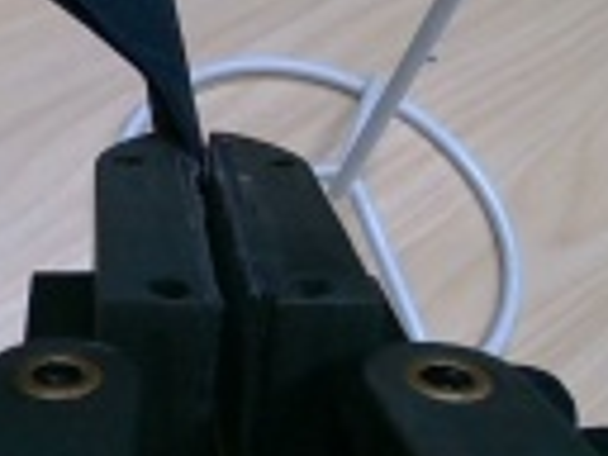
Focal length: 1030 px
**Question:** distance from camera to pixel (149, 387)? Tell me briefly.
**Answer:** Close to 3.3 inches.

**Question:** How far is pixel (472, 83) located from pixel (268, 349)? Tell me briefly.
**Answer:** ~13.1 inches

**Question:** Need the closer of pixel (268, 349) and pixel (216, 192) to the camera. Tell me briefly.
**Answer:** Should be pixel (268, 349).

**Question:** Which is closest to the camera between pixel (320, 239) and pixel (35, 429)? Answer in a sentence.
**Answer:** Pixel (35, 429) is closest.

**Question:** Tell which is farther away: pixel (263, 311) or pixel (472, 83). Tell me briefly.
**Answer:** Probably pixel (472, 83).

